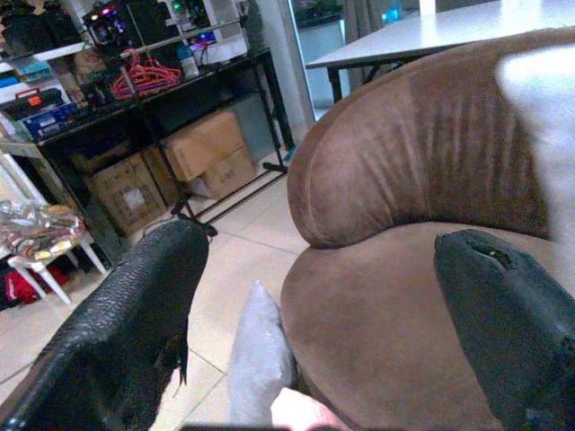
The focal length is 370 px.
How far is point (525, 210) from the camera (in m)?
0.718
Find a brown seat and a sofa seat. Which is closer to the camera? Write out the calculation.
Brown seat: at (426, 148), depth ~ 79.9 cm
Sofa seat: at (370, 331), depth ~ 61.5 cm
Compare the depths: 61.5 < 79.9
Closer to the camera: sofa seat
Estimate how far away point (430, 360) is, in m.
0.542
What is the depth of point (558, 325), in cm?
6.1
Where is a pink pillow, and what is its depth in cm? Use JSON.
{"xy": [296, 412], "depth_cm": 59.0}
